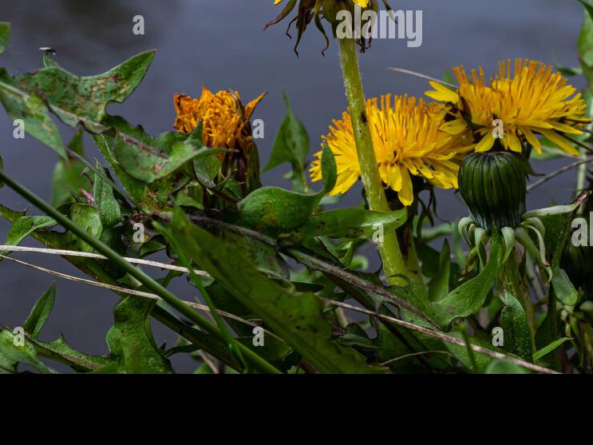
Please, the length of the dandelion flower stem at [369, 155]?

That's around 5 cm.

Give me the depth of the dandelion flower stem at [369, 155].

Roughly 29 cm from the viewpoint.

